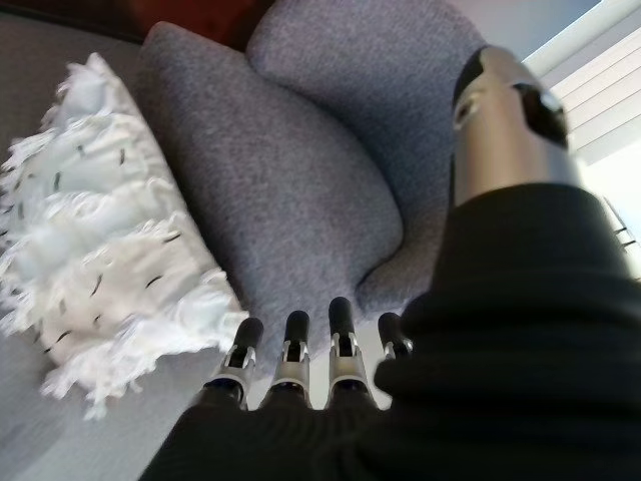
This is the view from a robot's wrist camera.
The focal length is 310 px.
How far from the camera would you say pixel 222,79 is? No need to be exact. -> 22 in
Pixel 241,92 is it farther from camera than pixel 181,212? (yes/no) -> yes
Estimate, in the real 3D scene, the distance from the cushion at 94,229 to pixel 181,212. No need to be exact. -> 4 in
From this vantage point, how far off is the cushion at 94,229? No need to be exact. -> 15 in
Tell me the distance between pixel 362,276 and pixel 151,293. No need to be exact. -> 14 in
